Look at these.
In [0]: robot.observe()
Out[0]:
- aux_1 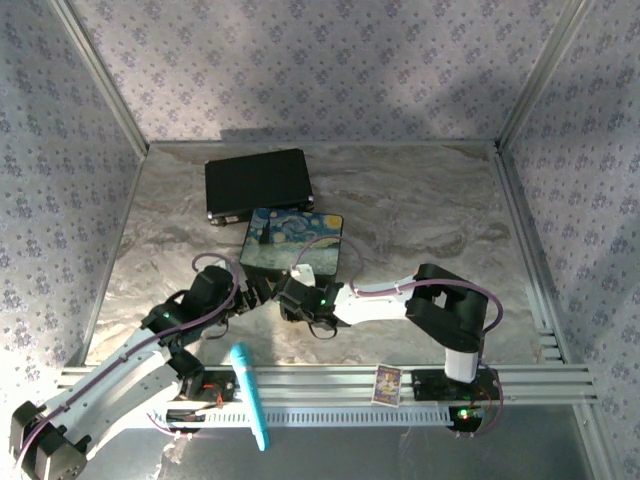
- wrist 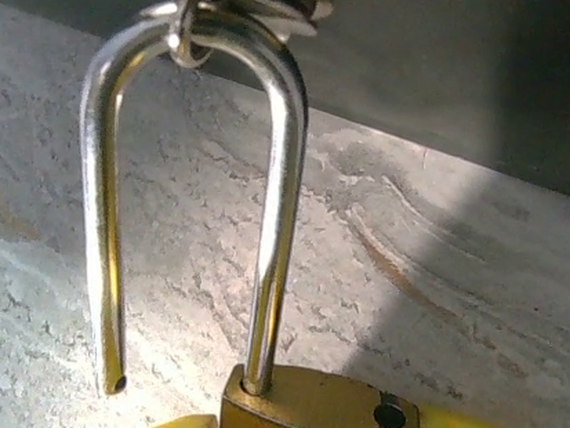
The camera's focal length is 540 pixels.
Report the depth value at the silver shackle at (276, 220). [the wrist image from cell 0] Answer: 73 millimetres
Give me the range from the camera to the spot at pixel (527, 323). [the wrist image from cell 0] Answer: 92 millimetres
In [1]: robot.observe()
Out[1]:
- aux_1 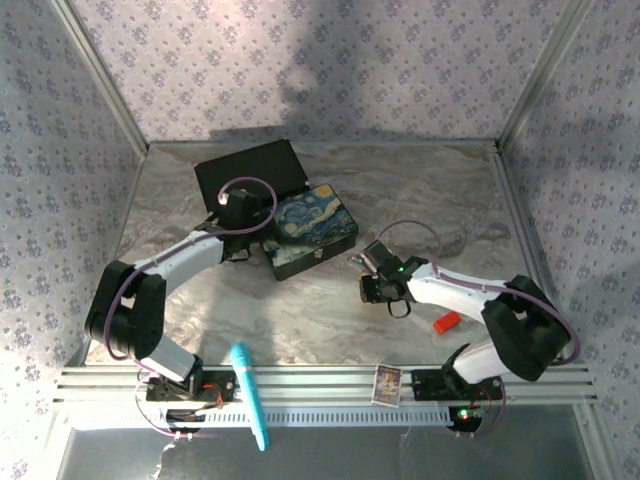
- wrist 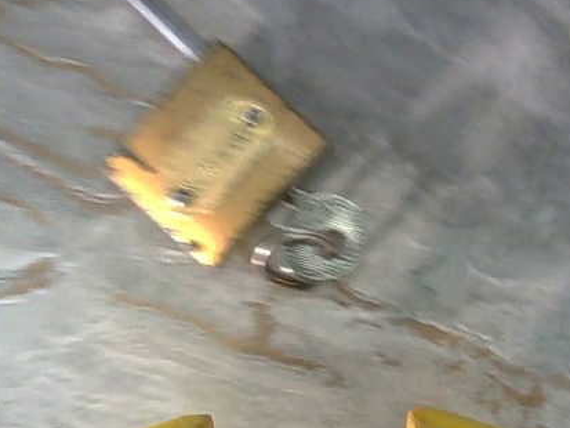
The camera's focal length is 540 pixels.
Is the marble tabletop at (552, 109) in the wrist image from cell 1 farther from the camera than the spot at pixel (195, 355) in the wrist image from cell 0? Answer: no
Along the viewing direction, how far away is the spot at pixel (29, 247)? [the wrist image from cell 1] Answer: 109 millimetres
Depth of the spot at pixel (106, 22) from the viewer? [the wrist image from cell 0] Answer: 114 millimetres
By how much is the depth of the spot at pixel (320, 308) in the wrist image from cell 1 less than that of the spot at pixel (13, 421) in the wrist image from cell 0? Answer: 24 millimetres
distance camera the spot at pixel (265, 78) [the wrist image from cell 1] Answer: 99 millimetres
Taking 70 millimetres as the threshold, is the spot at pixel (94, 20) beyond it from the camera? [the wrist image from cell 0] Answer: yes
